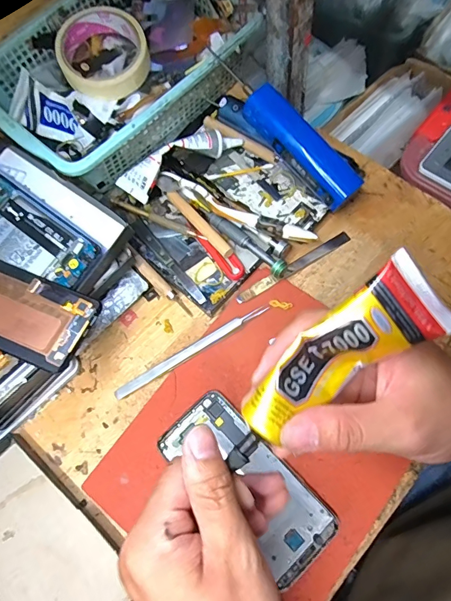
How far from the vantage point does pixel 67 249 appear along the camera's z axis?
0.354 metres

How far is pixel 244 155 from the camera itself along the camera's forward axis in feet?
1.472

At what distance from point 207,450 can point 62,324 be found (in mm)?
179

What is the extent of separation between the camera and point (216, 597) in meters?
0.182

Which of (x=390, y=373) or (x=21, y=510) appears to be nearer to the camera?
(x=390, y=373)

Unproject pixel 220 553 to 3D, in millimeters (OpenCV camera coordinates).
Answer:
(-2, 118, 192)

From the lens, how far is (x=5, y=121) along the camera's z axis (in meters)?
0.399

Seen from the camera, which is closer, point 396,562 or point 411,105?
point 396,562

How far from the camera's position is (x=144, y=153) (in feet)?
1.448

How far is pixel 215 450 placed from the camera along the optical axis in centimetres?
21.4

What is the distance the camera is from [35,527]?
0.347 metres

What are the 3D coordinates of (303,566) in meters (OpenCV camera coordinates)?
(0.059, 0.199, 0.306)

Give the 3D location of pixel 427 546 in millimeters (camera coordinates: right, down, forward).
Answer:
(173, 211, 348)

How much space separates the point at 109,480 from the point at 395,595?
0.259 meters

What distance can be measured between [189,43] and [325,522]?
482 millimetres

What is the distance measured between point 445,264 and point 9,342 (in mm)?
384

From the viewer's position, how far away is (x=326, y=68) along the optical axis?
55.0cm

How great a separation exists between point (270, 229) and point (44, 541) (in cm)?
32.8

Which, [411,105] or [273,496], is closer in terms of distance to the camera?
[273,496]

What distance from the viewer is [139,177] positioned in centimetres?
41.0

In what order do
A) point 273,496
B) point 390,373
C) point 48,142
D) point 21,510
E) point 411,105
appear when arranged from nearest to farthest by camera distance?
1. point 390,373
2. point 273,496
3. point 21,510
4. point 48,142
5. point 411,105

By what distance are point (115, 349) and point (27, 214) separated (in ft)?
0.470

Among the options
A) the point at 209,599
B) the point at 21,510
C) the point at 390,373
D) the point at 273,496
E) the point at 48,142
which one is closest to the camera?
the point at 209,599
